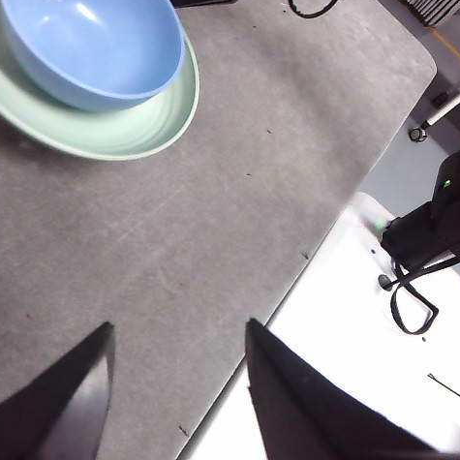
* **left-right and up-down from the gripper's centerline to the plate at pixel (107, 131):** Left by 7.1 cm, up by 1.2 cm.
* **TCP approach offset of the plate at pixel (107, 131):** 31.5 cm.
